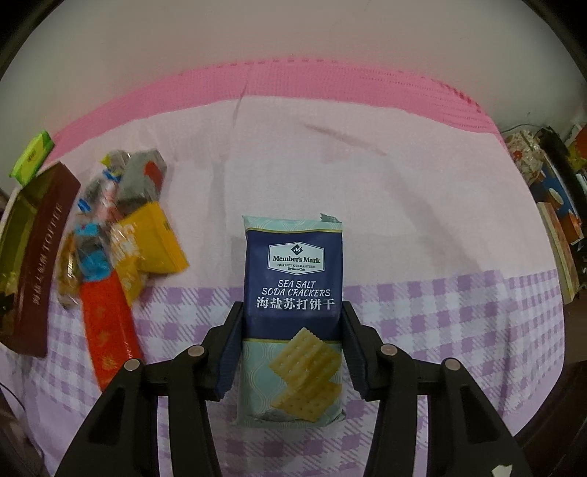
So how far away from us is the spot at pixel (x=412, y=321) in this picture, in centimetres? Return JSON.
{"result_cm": 14.0}
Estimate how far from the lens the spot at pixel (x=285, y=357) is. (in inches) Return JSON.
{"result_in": 3.8}
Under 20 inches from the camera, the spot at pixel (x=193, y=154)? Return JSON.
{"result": true}
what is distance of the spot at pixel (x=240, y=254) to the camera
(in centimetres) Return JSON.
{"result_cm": 15.9}
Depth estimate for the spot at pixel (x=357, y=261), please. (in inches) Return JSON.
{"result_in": 6.2}
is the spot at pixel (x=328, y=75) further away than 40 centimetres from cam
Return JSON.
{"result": false}
